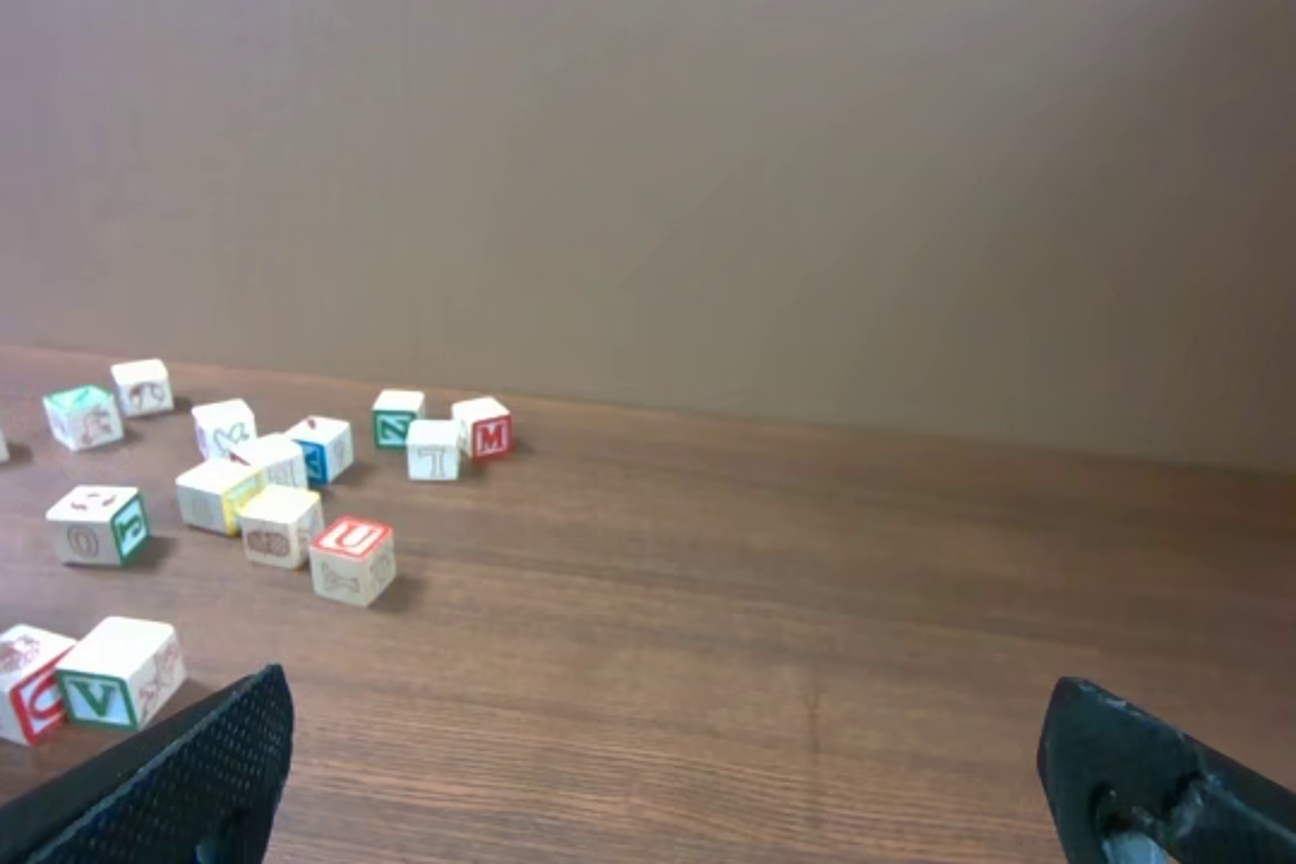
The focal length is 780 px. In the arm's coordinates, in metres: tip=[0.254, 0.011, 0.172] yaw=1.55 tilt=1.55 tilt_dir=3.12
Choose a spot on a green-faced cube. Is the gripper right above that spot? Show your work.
Green-faced cube: pixel (102, 526)
Spot straight below the gripper: below the image
Error right in the image ≈ -0.270 m
Error up in the image ≈ 0.254 m
Image right, in the arm's axes = (cos(yaw), sin(yaw)) = (cos(1.55), sin(1.55)) = (0.021, 1.000)
Image up, in the arm's axes = (-sin(yaw), cos(yaw)) = (-1.000, 0.021)
Move = error right * image right + error up * image up = -0.270 * (0.021, 1.000) + 0.254 * (-1.000, 0.021) = (-0.260, -0.265) m
Goal = tip + move = (0.254, 0.011) + (-0.260, -0.265) = (-0.006, -0.254) m
Distance to move = sqrt((-0.260)^2 + (-0.265)^2) = 0.371 m
Lined up (within 0.02 m)? 0.371 >= 0.02, so no
